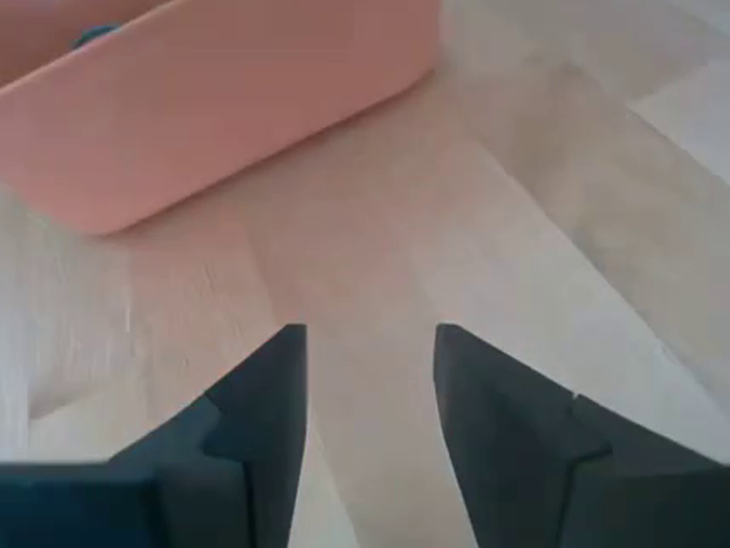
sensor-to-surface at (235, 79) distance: 19.0 centimetres
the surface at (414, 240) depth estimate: 18.9 centimetres
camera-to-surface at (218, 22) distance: 17.0 centimetres
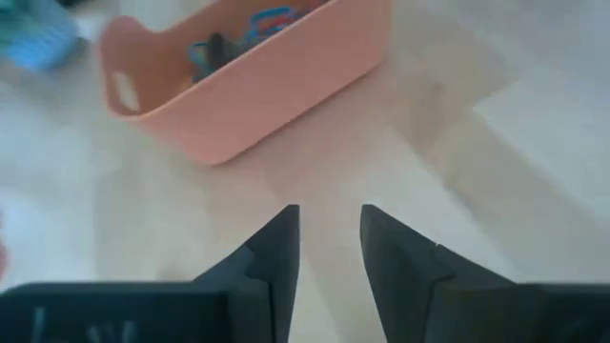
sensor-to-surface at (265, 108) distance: 20.8 centimetres
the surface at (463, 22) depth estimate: 24.9 centimetres
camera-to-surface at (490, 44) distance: 23.0 centimetres
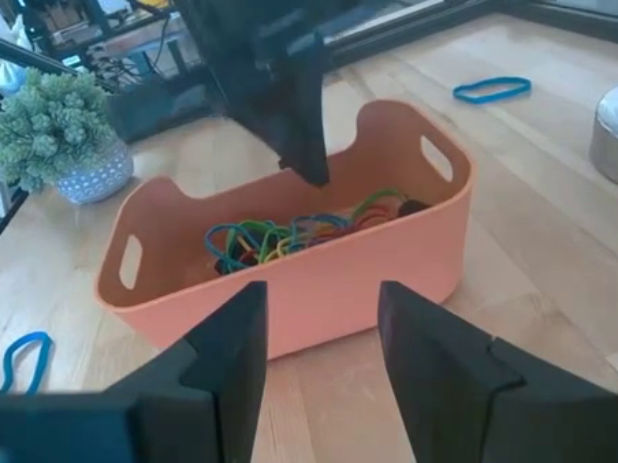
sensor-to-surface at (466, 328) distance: 7.9 centimetres
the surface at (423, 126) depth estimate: 28.9 centimetres
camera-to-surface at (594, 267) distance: 25.4 centimetres
